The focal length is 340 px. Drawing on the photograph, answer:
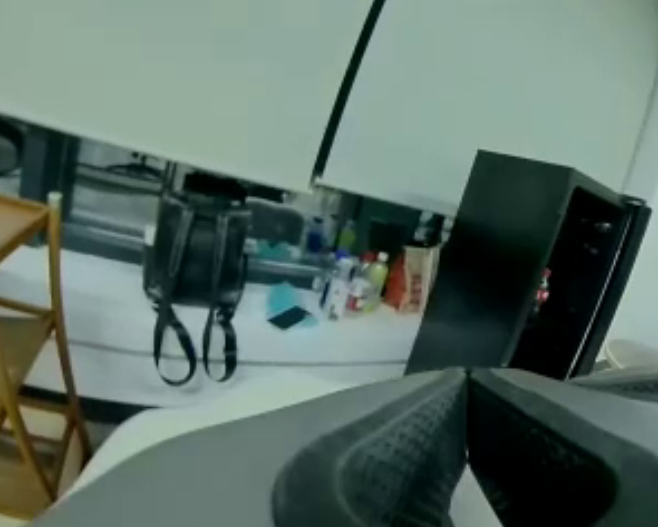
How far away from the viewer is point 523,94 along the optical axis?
1030mm

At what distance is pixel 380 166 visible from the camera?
1.043m

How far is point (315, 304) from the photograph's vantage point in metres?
1.147

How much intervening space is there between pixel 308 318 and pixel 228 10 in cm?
87.5

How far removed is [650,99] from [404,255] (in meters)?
1.766

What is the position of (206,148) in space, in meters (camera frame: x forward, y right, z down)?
(0.920, -0.342, -0.294)

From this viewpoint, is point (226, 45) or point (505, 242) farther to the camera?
point (226, 45)

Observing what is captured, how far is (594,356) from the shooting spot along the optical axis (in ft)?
2.536

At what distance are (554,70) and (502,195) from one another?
81.5cm

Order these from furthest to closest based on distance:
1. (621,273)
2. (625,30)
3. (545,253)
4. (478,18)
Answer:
(625,30) > (478,18) > (621,273) > (545,253)

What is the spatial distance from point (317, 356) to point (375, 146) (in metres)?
0.647

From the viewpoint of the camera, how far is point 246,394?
0.652 metres

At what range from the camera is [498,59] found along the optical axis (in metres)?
0.954

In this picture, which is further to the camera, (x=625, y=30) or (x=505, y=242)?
(x=625, y=30)

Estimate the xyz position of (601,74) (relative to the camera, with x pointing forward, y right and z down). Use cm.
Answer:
(105.6, 121.5, -88.3)

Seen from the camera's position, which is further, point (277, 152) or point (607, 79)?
point (607, 79)

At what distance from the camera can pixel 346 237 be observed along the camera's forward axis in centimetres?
146.4

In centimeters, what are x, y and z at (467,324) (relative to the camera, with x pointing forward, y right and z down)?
(83.5, 34.7, 17.1)

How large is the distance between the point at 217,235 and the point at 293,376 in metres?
0.415

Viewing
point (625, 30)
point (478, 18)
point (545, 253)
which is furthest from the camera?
point (625, 30)

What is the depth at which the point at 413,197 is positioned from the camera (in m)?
1.113

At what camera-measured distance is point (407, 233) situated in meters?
1.480

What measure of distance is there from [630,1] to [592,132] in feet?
2.605
